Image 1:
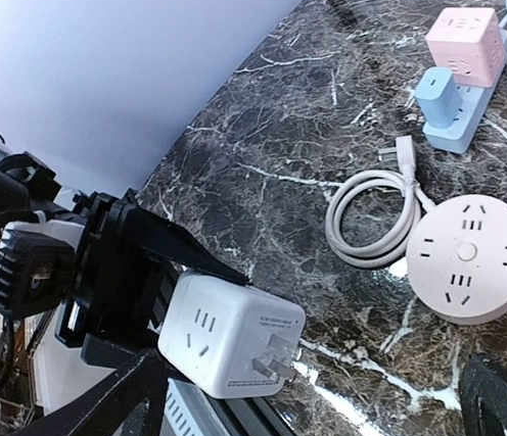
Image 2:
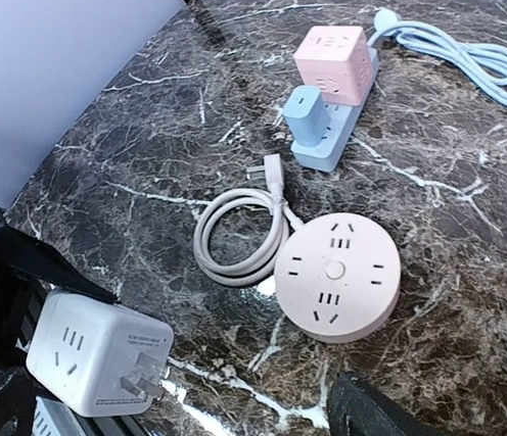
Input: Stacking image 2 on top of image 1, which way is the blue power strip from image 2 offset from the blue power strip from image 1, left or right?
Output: left
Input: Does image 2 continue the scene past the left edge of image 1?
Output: no
